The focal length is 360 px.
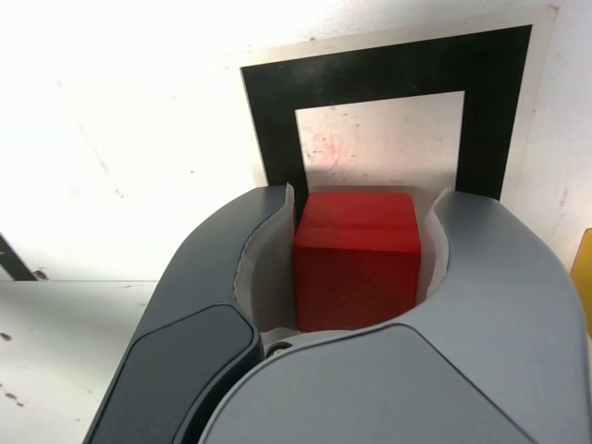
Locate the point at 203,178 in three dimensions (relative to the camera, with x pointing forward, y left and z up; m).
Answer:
(0.166, 0.041, 0.020)

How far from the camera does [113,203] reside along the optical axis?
0.184 metres

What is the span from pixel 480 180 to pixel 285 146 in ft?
0.265

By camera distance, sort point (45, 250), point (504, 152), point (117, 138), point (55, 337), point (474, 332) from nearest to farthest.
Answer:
point (474, 332) → point (504, 152) → point (117, 138) → point (45, 250) → point (55, 337)

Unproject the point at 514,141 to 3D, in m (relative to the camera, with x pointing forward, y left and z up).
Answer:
(0.134, -0.083, 0.031)

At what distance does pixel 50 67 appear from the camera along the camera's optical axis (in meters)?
0.145

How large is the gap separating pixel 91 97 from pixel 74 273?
0.400ft

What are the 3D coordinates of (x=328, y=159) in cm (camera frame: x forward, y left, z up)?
(15.1, -1.5, 2.6)

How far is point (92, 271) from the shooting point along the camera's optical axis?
21.9 centimetres

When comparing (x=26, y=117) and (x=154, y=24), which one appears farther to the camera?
(x=26, y=117)

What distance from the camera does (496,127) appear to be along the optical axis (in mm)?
132

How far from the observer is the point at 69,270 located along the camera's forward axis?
0.729 ft

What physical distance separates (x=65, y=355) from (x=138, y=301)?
119 millimetres

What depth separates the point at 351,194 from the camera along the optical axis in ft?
0.468

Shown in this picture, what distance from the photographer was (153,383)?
0.208ft

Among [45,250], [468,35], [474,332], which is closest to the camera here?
[474,332]

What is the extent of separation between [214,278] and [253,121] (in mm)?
83

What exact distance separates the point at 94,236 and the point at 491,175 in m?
0.200

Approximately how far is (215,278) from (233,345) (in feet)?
0.064

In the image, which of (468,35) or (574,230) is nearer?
(468,35)

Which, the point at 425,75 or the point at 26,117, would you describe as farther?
the point at 26,117

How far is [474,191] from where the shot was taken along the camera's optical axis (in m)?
0.149

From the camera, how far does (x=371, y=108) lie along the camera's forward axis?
5.34 inches
